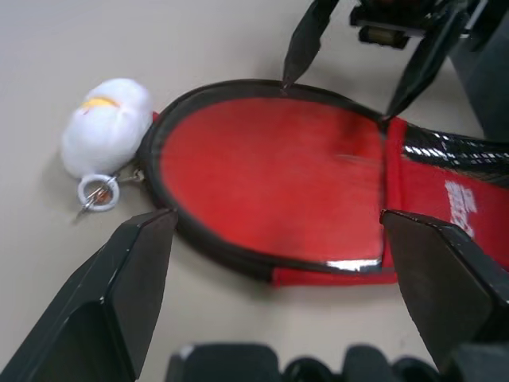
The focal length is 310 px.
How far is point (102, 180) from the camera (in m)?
0.18
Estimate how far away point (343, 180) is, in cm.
19.8
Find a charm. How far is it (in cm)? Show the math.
Location: (107, 122)
Endpoints: (93, 210), (115, 78)
Span in pixels = sqrt((115 - 93)**2 + (210 - 78)**2) = 134 px
Actual span ~ 8.3 cm
Depth = focal length * actual span / span in pixels = 310 * 8.3 / 134 = 19.2 cm
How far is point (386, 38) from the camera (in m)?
0.22
